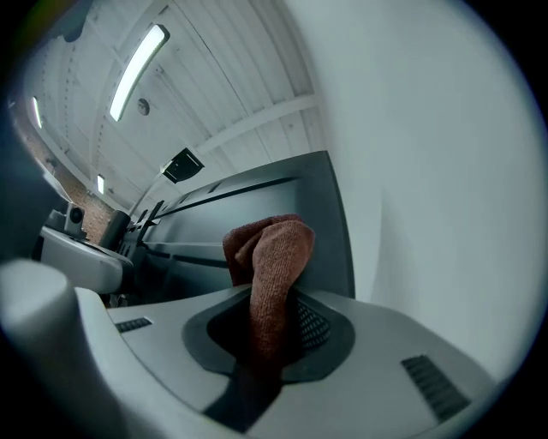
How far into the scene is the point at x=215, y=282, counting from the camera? approx. 0.5 feet
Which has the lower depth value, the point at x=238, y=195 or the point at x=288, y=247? the point at x=288, y=247
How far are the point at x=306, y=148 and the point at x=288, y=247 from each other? approx. 5.3 feet
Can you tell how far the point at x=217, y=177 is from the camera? approx. 6.3 feet
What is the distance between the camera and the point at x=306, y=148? approx. 4.6 feet
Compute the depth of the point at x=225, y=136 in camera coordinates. approx. 4.2 feet
